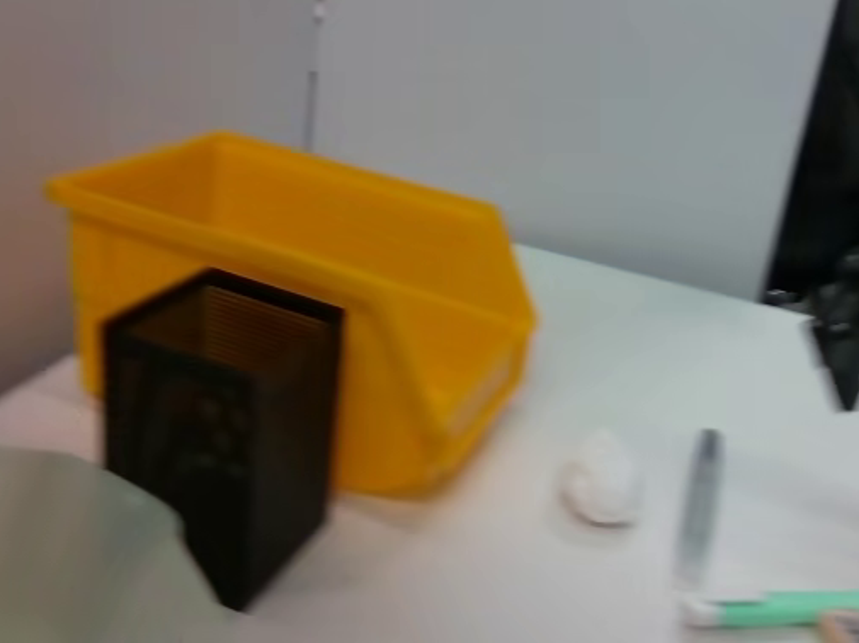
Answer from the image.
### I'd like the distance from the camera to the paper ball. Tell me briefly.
Somewhere near 20.1 in.

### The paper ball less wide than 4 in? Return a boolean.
True

